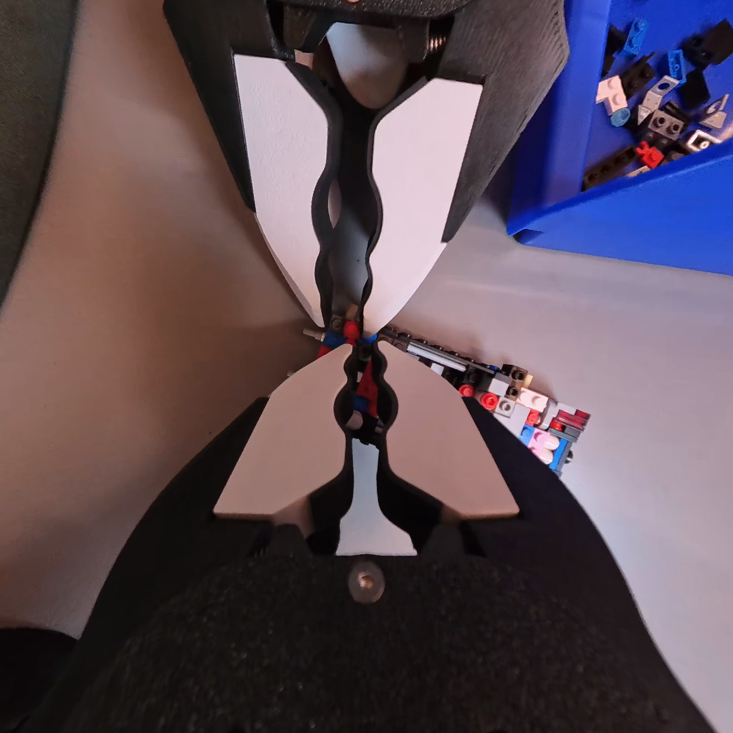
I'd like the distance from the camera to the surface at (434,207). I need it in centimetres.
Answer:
9.7 cm
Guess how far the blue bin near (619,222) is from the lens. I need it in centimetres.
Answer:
11.3 cm
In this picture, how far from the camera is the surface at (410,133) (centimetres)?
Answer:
8.6 cm
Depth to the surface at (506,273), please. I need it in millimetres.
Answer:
166 mm
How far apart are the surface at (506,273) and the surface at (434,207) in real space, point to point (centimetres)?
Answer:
8.8 cm
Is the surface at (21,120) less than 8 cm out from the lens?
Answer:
no
